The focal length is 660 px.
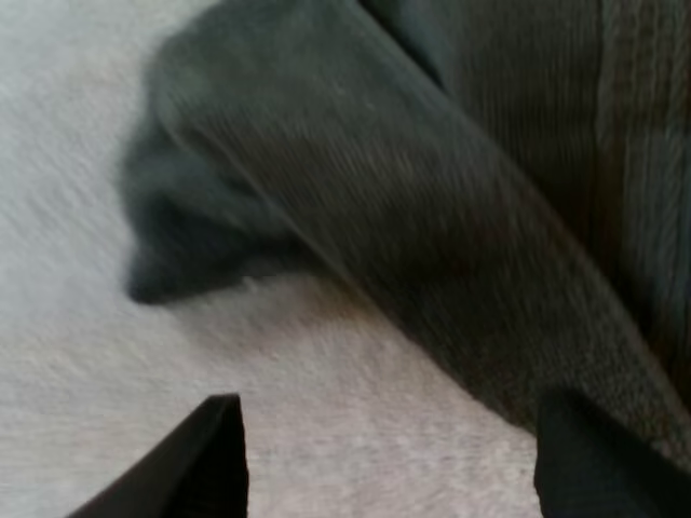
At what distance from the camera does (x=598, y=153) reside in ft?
0.61

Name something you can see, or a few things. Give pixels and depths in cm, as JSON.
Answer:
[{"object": "crumpled towel", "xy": [432, 215], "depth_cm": 19.2}]

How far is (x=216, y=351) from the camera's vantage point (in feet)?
0.75

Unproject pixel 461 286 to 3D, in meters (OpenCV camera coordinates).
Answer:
(0.033, 0.005, 0.199)

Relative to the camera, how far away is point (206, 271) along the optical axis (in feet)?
0.73

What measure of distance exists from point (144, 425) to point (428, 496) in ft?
0.33

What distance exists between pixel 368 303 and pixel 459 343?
3.2cm

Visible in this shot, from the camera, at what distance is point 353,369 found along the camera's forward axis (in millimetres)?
216

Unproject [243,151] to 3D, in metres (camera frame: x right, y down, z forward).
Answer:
(-0.034, -0.037, 0.207)

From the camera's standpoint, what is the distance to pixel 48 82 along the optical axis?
0.846 ft

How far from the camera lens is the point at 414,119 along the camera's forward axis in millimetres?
190

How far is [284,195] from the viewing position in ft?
0.67

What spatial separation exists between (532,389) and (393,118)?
9.2cm

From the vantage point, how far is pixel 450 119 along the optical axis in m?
0.19

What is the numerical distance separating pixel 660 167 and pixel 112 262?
0.607 feet
